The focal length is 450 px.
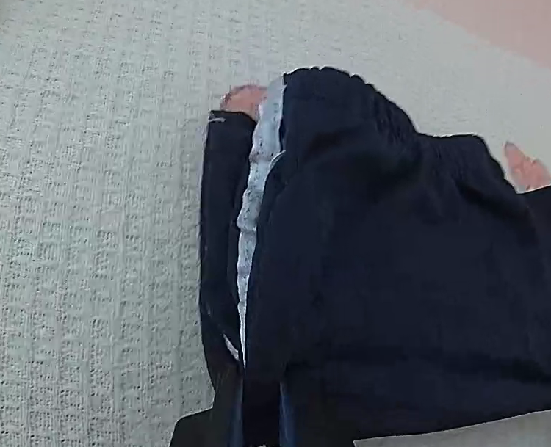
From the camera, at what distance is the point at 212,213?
16.1 centimetres

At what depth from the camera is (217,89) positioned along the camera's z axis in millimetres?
197

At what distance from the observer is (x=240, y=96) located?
200 millimetres

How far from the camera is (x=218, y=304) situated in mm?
147

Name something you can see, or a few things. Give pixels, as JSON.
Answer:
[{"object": "shorts", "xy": [413, 258]}]

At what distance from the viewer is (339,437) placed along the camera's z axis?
87 mm

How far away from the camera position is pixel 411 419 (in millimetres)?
159
